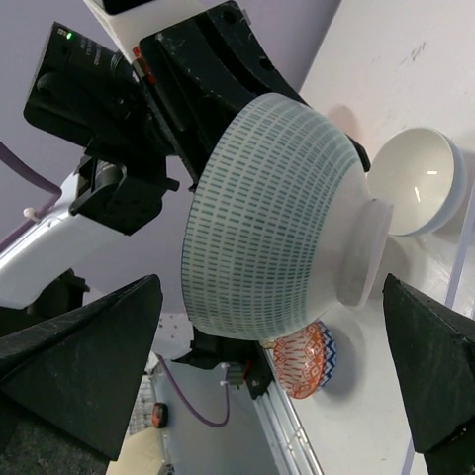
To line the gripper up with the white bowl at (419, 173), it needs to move 15.8 cm right.
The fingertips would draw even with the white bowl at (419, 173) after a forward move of 26.1 cm.
